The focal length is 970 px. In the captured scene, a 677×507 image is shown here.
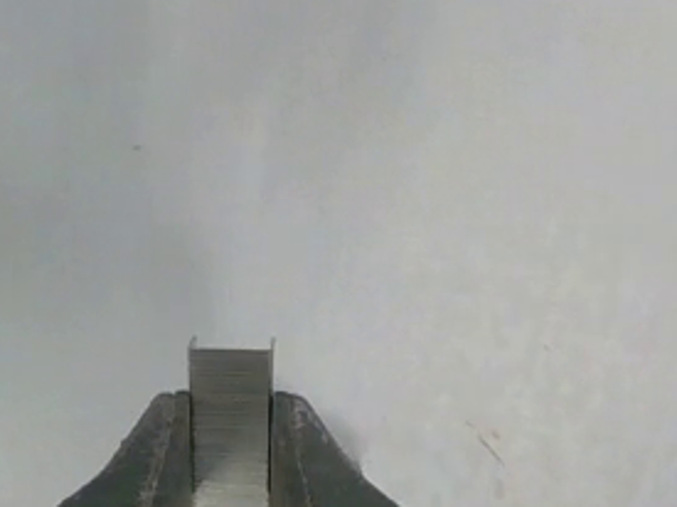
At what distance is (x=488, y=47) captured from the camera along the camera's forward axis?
184 mm

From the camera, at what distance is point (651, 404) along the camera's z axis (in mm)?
194

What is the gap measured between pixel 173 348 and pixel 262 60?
0.188 ft

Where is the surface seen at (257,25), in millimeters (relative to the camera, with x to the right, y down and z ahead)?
(-15, -42, 180)

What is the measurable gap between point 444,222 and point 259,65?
46 millimetres

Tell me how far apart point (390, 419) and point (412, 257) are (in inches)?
1.27

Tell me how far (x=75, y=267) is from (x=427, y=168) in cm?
7.0

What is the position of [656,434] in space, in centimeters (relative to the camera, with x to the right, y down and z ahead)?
(6.2, 3.6, 19.5)

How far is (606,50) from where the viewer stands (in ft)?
0.610

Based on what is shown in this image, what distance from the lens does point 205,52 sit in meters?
0.180

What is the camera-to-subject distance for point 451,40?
7.22 inches

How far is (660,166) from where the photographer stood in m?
0.189

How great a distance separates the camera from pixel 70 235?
0.596 feet

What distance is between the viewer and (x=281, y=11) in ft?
0.592

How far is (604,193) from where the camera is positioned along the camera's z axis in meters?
0.189

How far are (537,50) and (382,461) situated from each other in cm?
8.4

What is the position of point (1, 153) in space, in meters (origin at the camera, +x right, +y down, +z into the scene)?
(-0.064, -0.019, 0.179)
